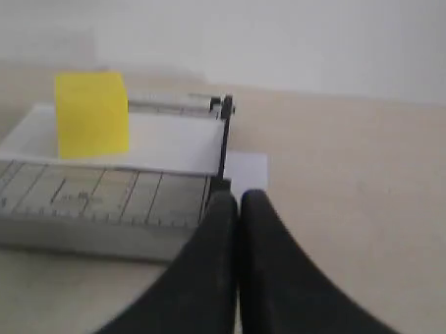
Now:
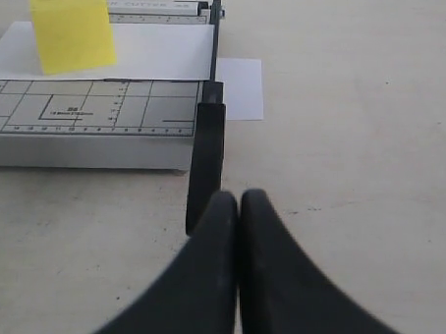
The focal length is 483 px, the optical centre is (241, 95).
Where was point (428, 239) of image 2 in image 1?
out of view
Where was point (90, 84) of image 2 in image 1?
[102, 173]
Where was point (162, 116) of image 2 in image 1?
[169, 207]
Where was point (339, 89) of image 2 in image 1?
[340, 191]
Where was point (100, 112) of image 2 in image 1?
[110, 200]
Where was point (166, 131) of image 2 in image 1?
[172, 222]
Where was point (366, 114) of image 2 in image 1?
[367, 218]
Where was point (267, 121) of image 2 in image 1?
hidden
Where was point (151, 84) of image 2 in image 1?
[161, 177]
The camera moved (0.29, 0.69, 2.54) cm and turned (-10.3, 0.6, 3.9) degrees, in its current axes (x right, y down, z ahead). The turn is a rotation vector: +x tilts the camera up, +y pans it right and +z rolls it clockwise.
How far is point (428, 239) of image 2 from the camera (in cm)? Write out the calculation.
In image 1: out of view, so can't triangulate
Depth by eye ~ 33.6 cm
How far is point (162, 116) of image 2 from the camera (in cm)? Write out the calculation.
In image 1: (169, 207)
Lens distortion: small
With the camera's turn undone = (169, 207) rotated by (10.3, -0.6, -3.9) degrees = (170, 123)
Shift in x = 170 - 162 = 8 px, too small to triangulate
Depth by eye ~ 38.1 cm
